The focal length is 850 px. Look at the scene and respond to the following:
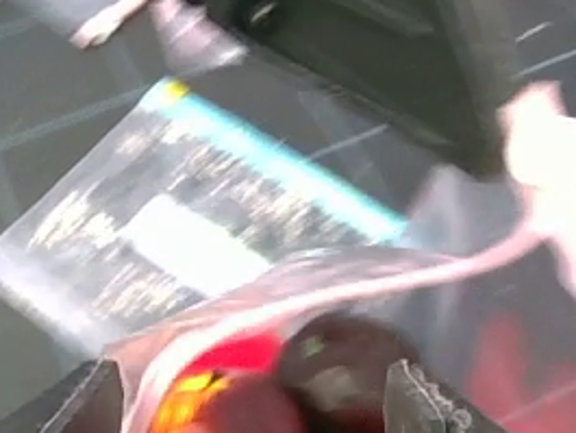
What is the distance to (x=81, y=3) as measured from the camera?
0.646 metres

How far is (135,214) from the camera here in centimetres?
54.1

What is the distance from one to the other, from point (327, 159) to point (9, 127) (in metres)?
0.219

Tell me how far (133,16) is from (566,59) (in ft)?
1.024

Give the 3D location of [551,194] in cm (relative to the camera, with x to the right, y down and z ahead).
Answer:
(5.9, -0.5, 19.3)

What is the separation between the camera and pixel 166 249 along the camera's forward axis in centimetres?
52.6

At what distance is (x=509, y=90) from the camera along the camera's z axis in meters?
0.205

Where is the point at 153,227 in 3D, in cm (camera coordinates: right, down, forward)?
(-8.5, 0.7, 53.5)

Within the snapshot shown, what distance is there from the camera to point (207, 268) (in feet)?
1.700

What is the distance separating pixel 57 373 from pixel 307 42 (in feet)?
1.058

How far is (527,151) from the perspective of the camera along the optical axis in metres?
0.198

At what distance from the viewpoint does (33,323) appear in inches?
19.72

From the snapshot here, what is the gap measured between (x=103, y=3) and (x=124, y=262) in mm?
227

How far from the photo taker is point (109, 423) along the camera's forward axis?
135mm

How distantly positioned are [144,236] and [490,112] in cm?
36.1

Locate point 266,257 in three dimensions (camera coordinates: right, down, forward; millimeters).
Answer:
(-14, 26, 522)

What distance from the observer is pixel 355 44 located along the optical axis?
0.216 m
